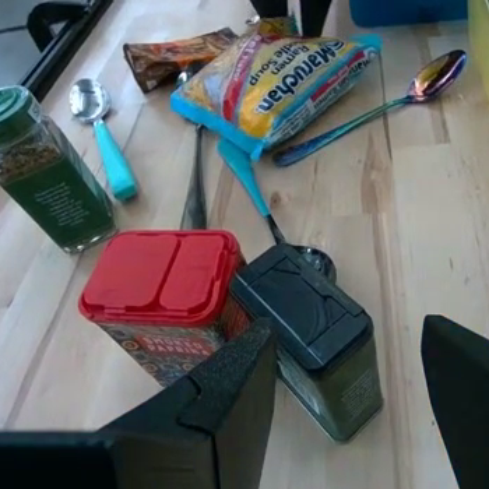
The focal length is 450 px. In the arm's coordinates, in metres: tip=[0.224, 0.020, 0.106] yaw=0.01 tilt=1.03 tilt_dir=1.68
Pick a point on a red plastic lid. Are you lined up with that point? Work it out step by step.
Red plastic lid: at (162, 271)
Where the gripper would land if lowered vertically: (380, 465)
Error right in the image ≈ -0.080 m
Error up in the image ≈ 0.061 m
Image right, in the arm's axes = (cos(yaw), sin(yaw)) = (cos(0.01), sin(0.01)) = (1.000, 0.010)
Image up, in the arm's axes = (-sin(yaw), cos(yaw)) = (-0.010, 1.000)
Move = error right × image right + error up × image up = -0.080 × (1.000, 0.010) + 0.061 × (-0.010, 1.000) = (-0.081, 0.060) m
New position = tip + move = (0.224, 0.020) + (-0.081, 0.060) = (0.143, 0.080) m
Length of the move = √((-0.081)² + 0.060²) = 0.101 m
Lined up (within 0.02 m)? 0.101 ≥ 0.02, so no
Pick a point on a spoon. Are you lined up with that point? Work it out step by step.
Spoon: at (439, 71)
Where the gripper would land if lowered vertically: (380, 465)
Error right in the image ≈ 0.077 m
Error up in the image ≈ 0.283 m
Image right, in the arm's axes = (cos(yaw), sin(yaw)) = (cos(0.01), sin(0.01)) = (1.000, 0.010)
Image up, in the arm's axes = (-sin(yaw), cos(yaw)) = (-0.010, 1.000)
Move = error right × image right + error up × image up = 0.077 × (1.000, 0.010) + 0.283 × (-0.010, 1.000) = (0.074, 0.284) m
New position = tip + move = (0.224, 0.020) + (0.074, 0.284) = (0.298, 0.304) m
Length of the move = √(0.074² + 0.284²) = 0.293 m
Lined up (within 0.02 m)? 0.293 ≥ 0.02, so no
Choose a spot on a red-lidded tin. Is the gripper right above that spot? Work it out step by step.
Red-lidded tin: at (154, 299)
Where the gripper would land if lowered vertically: (380, 465)
Error right in the image ≈ -0.081 m
Error up in the image ≈ 0.047 m
Image right, in the arm's axes = (cos(yaw), sin(yaw)) = (cos(0.01), sin(0.01)) = (1.000, 0.010)
Image up, in the arm's axes = (-sin(yaw), cos(yaw)) = (-0.010, 1.000)
Move = error right × image right + error up × image up = -0.081 × (1.000, 0.010) + 0.047 × (-0.010, 1.000) = (-0.081, 0.046) m
New position = tip + move = (0.224, 0.020) + (-0.081, 0.046) = (0.143, 0.066) m
Length of the move = √((-0.081)² + 0.046²) = 0.093 m
Lined up (within 0.02 m)? 0.093 ≥ 0.02, so no
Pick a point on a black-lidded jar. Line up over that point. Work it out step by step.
Black-lidded jar: at (281, 291)
Where the gripper would land if lowered vertically: (380, 465)
Error right in the image ≈ -0.028 m
Error up in the image ≈ 0.044 m
Image right, in the arm's axes = (cos(yaw), sin(yaw)) = (cos(0.01), sin(0.01)) = (1.000, 0.010)
Image up, in the arm's axes = (-sin(yaw), cos(yaw)) = (-0.010, 1.000)
Move = error right × image right + error up × image up = -0.028 × (1.000, 0.010) + 0.044 × (-0.010, 1.000) = (-0.028, 0.044) m
New position = tip + move = (0.224, 0.020) + (-0.028, 0.044) = (0.196, 0.064) m
Length of the move = √((-0.028)² + 0.044²) = 0.052 m
Lined up before the move (within 0.02 m)? 0.052 ≥ 0.02, so no
